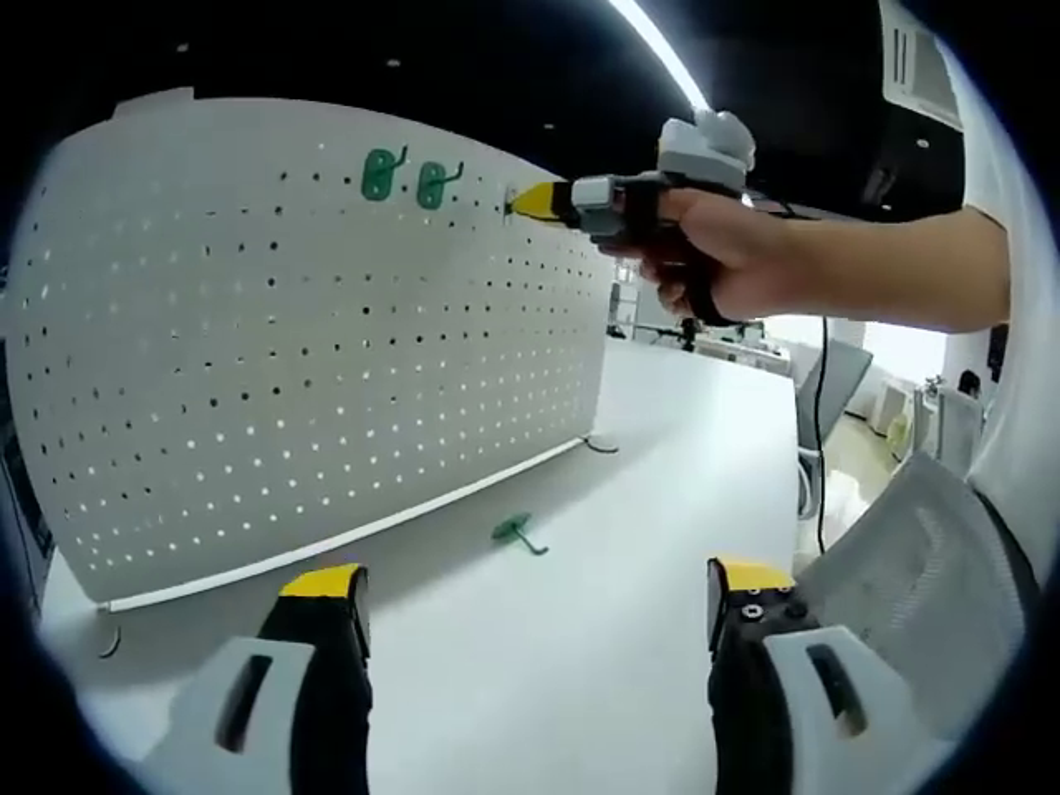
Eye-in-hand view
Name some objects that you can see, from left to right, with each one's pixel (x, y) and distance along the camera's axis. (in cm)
green plastic hook: [380, 164], 20.6 cm
green plastic hook: [433, 178], 24.5 cm
green plastic hook: [510, 529], 32.5 cm

